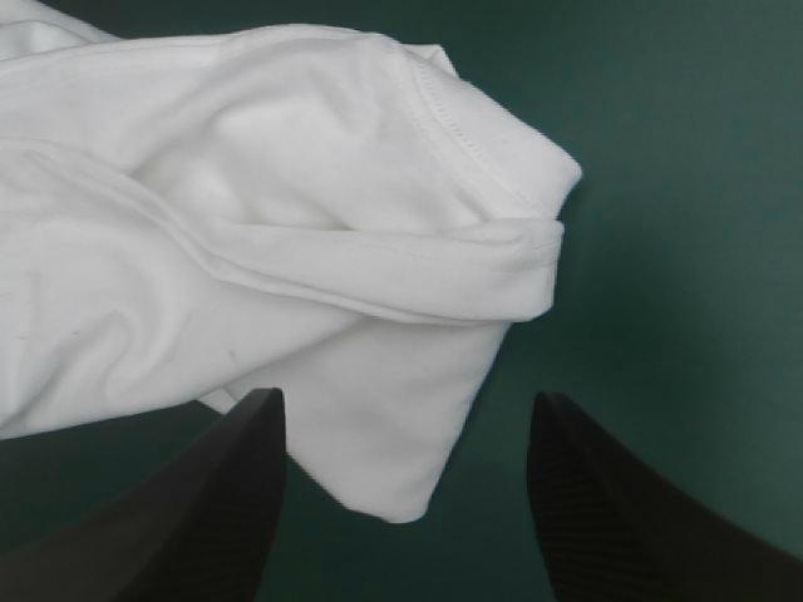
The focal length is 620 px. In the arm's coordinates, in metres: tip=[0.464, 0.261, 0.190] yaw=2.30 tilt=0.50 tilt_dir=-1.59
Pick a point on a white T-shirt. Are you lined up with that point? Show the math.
White T-shirt: at (251, 251)
Going straight down, the gripper lands at: (507, 359)
Offset right in the picture ≈ -0.077 m
Offset up in the picture ≈ 0.035 m
Picture right, in the arm's axes = (cos(yaw), sin(yaw)) = (cos(2.30), sin(2.30)) = (-0.666, 0.746)
Picture up, in the arm's axes = (-sin(yaw), cos(yaw)) = (-0.746, -0.666)
Move = offset right × picture right + offset up × picture up = -0.077 × (-0.666, 0.746) + 0.035 × (-0.746, -0.666) = (0.025, -0.081) m
New position = tip + move = (0.464, 0.261) + (0.025, -0.081) = (0.489, 0.180) m
Distance to move = √(0.025² + (-0.081)²) = 0.085 m
Lined up (within 0.02 m)? 0.085 ≥ 0.02, so no
